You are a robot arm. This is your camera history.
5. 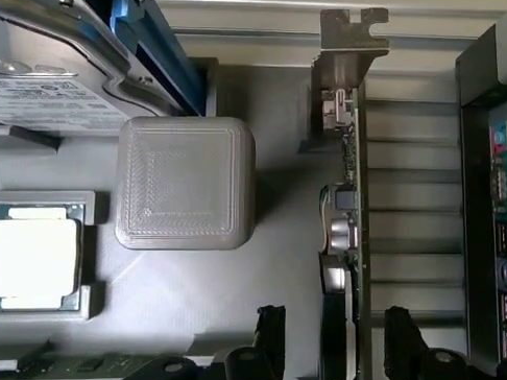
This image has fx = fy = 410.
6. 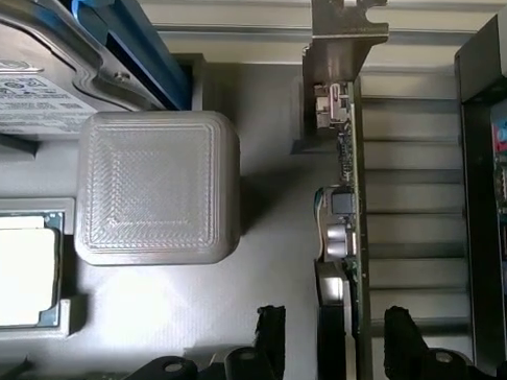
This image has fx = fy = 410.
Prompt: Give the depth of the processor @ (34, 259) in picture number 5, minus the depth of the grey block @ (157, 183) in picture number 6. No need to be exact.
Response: 0.13 m

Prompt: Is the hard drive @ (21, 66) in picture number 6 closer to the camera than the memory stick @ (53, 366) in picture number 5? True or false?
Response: True

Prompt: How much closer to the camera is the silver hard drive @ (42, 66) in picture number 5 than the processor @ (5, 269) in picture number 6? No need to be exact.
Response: 0.07 m

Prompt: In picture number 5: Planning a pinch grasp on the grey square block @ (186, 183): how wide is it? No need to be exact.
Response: Roughly 0.03 m

